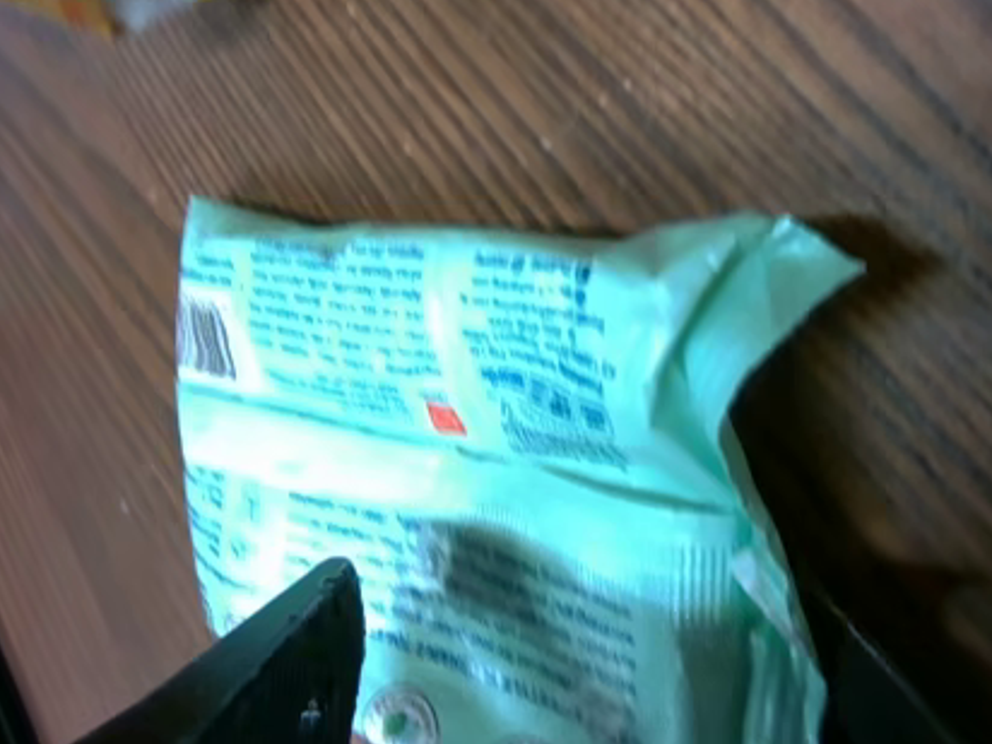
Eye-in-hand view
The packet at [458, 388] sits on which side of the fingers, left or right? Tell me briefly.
My answer: left.
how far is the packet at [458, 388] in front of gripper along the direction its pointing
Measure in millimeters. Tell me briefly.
13 millimeters in the pointing direction.
